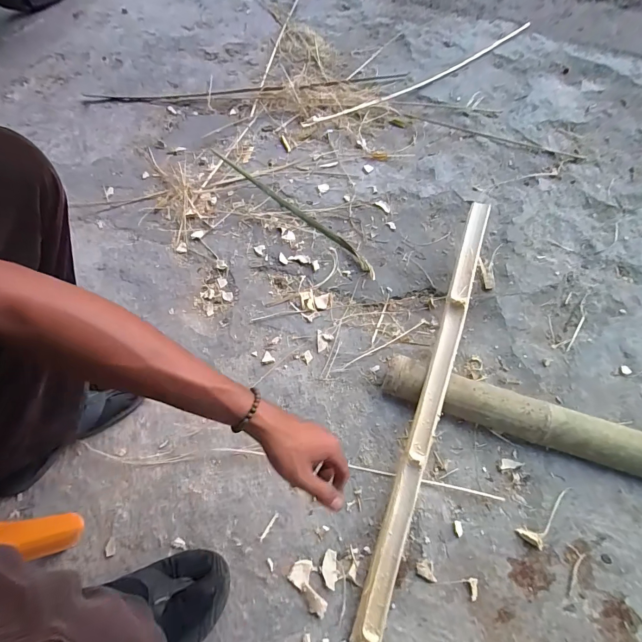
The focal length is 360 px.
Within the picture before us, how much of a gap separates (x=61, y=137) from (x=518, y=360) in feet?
4.293

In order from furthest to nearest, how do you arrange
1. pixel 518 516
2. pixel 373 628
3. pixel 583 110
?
pixel 583 110 > pixel 518 516 > pixel 373 628

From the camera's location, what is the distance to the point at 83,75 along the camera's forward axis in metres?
1.175

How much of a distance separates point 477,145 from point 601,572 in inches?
37.03

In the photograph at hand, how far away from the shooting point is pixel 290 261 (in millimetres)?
790

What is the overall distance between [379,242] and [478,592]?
64.6cm

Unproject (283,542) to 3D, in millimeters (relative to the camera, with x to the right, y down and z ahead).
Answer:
(-58, 341, 558)

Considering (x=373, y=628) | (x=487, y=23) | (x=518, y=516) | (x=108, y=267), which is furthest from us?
(x=487, y=23)

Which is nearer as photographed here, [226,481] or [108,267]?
[226,481]

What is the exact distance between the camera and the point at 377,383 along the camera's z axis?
0.667 meters

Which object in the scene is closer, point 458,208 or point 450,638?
point 450,638

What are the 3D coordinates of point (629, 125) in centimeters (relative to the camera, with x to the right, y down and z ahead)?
(84.1, -53.2, 98.5)

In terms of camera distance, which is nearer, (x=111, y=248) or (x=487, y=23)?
(x=111, y=248)

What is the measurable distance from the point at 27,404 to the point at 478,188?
3.176 ft

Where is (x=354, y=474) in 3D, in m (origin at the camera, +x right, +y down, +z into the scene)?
(0.055, 0.255, 0.601)

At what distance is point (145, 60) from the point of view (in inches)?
46.93

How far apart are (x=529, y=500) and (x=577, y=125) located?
987mm

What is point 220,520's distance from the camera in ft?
1.883

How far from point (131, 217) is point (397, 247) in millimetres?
635

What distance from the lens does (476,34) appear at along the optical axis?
3.996 feet

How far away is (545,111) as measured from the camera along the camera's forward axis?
1.007m

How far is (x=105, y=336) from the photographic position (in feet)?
1.054

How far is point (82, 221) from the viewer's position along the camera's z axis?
87.6 cm
